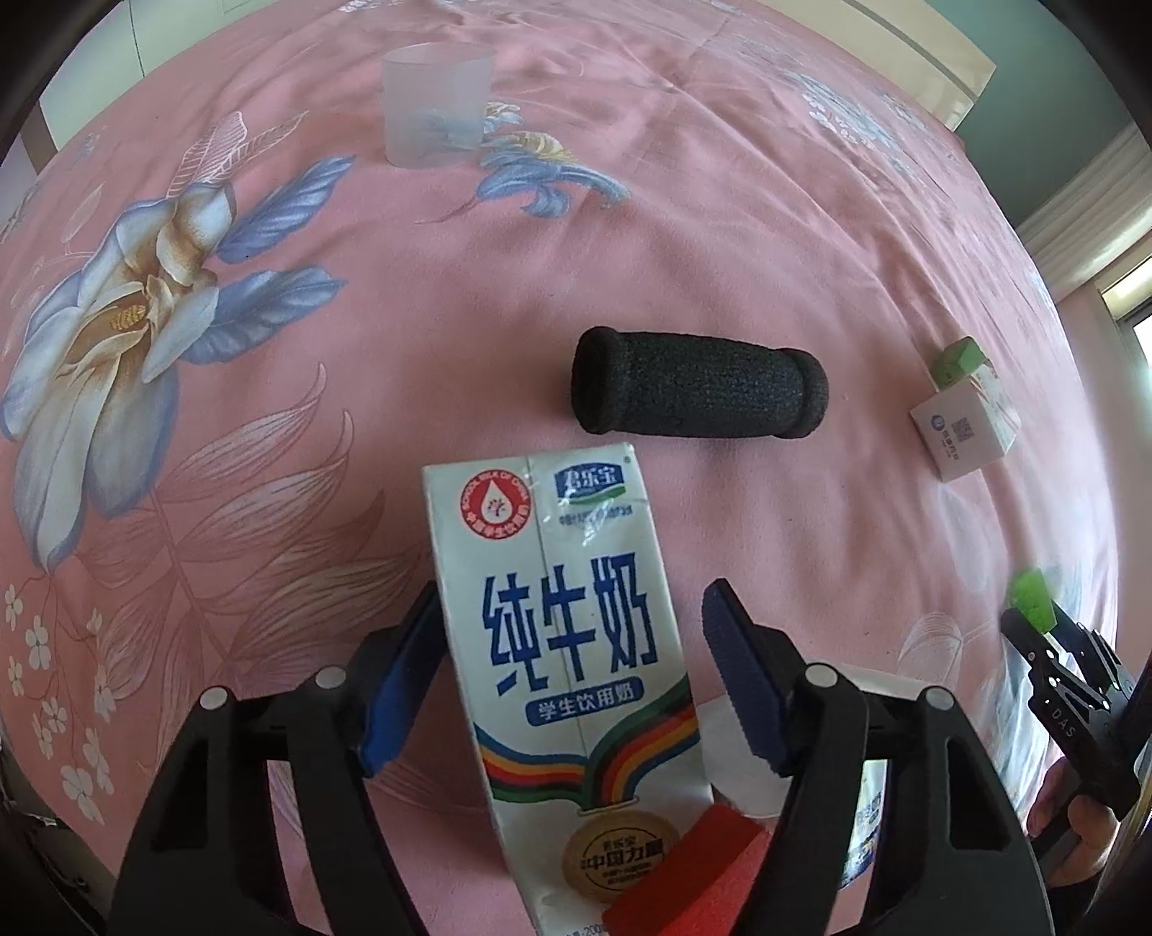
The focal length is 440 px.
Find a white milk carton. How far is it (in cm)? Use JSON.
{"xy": [549, 570], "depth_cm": 8.4}
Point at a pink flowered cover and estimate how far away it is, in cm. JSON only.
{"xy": [253, 320], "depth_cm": 11.9}
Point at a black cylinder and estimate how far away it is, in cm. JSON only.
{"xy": [633, 381], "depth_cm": 11.5}
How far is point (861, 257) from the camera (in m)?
0.21
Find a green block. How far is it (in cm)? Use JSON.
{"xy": [945, 365], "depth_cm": 20.1}
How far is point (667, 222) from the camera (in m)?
0.17
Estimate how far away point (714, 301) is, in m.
0.16
